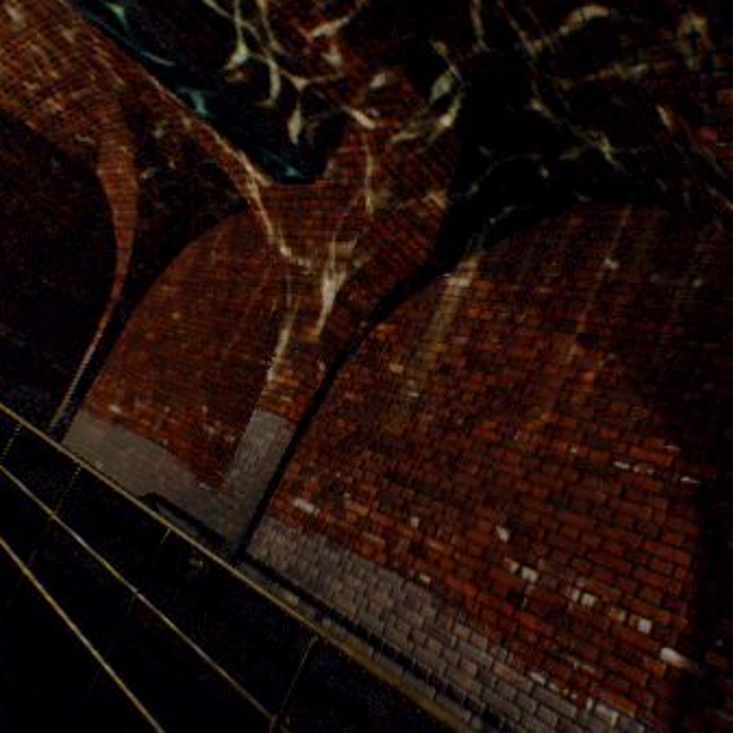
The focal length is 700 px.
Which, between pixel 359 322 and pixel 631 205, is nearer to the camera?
pixel 631 205

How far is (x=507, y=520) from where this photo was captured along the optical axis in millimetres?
4940

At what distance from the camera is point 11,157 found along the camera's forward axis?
919 cm

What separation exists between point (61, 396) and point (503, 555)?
756cm

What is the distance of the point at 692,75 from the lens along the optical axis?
146 inches

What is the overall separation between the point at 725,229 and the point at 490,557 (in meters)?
2.77

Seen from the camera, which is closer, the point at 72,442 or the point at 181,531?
the point at 181,531

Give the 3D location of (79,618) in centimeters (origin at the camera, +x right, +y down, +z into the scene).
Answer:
(-222, 197, 533)

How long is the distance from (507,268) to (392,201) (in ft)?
3.78

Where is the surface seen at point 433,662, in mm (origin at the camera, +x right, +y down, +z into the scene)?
(476, 2093, 4824)

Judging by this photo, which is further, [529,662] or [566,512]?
[566,512]

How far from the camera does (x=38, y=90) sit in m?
8.46

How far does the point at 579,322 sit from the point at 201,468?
4.36 metres

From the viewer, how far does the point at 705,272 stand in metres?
4.82

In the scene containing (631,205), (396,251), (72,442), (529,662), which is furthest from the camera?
(72,442)

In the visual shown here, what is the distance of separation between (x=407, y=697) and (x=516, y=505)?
109 inches

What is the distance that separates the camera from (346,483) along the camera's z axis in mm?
6090

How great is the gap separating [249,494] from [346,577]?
1460 mm

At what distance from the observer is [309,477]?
253 inches

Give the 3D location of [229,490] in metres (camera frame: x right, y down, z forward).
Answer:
(-1.34, 1.24, 6.79)

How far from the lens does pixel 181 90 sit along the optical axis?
19.3 ft

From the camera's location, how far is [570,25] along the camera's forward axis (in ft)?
13.0

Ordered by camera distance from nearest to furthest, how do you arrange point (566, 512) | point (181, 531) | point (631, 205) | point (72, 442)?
point (181, 531) → point (566, 512) → point (631, 205) → point (72, 442)
